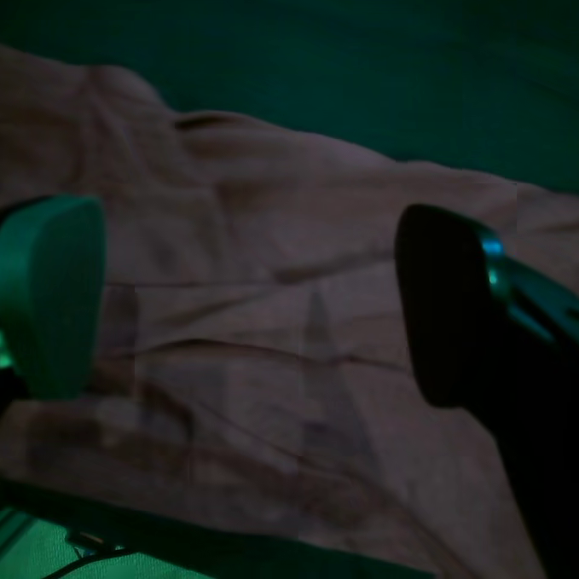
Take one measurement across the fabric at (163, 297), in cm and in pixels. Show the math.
Real size ≈ 19.2 cm
Edges: (108, 503), (214, 112)
Size in pixels = √((214 − 108)² + (503 − 112)²) = 405 px
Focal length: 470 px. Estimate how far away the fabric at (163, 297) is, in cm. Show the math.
Depth = focal length × real size / size in pixels = 470 × 19.2 / 405 = 22.3 cm
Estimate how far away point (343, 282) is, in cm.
22.0
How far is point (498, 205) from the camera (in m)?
0.22
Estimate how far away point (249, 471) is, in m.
0.22
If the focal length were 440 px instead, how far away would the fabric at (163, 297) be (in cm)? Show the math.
Depth = focal length × real size / size in pixels = 440 × 19.2 / 405 = 20.9 cm
